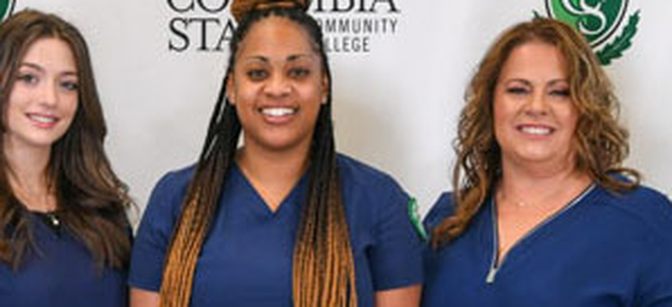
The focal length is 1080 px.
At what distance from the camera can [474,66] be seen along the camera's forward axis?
258 centimetres

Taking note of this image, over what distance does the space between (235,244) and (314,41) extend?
370mm

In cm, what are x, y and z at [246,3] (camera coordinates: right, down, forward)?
(-15, -26, 185)

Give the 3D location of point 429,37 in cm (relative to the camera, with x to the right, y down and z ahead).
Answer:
(22, -27, 258)

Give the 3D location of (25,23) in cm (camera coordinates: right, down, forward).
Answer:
(-53, -22, 182)

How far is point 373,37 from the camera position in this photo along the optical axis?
2.57 m

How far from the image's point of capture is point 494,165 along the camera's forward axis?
6.50 feet

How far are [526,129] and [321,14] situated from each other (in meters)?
0.86

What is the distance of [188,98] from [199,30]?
16 cm

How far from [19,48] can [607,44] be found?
4.68 ft

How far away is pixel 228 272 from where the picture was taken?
1.74 metres

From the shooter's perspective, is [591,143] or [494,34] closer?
[591,143]

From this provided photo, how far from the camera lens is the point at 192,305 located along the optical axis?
175 centimetres

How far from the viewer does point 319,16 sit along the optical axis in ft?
8.43

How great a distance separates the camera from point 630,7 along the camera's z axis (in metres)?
2.59

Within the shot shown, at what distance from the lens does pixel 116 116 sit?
2564mm

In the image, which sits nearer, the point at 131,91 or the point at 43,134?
the point at 43,134

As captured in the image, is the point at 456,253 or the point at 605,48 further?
the point at 605,48

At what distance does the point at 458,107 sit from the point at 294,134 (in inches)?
34.9

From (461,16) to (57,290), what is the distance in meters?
1.25

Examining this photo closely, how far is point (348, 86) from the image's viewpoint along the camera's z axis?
8.50ft
